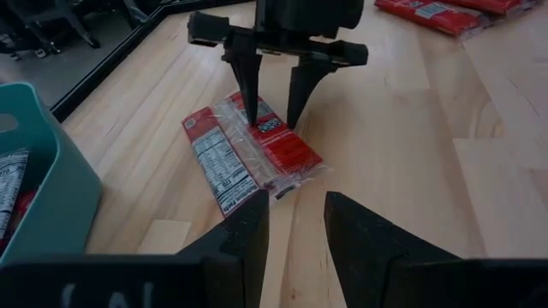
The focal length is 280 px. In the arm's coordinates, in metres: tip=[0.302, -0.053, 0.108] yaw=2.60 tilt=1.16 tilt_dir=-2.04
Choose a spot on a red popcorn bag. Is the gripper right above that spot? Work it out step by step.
Red popcorn bag: at (459, 21)
Going straight down, the gripper lands at: (318, 302)
Gap right in the image ~ 0.215 m
Gap up in the image ~ 0.307 m
Image right, in the arm's axes = (cos(yaw), sin(yaw)) = (cos(2.60), sin(2.60)) = (-0.857, 0.516)
Image up, in the arm's axes = (-sin(yaw), cos(yaw)) = (-0.516, -0.857)
Move = gap right * image right + gap up * image up = 0.215 * (-0.857, 0.516) + 0.307 * (-0.516, -0.857) = (-0.343, -0.152) m
Target = tip + move = (0.302, -0.053) + (-0.343, -0.152) = (-0.041, -0.205) m
Distance to move = sqrt((-0.343)**2 + (-0.152)**2) = 0.375 m
Lined up (within 0.02 m)? 0.375 >= 0.02, so no
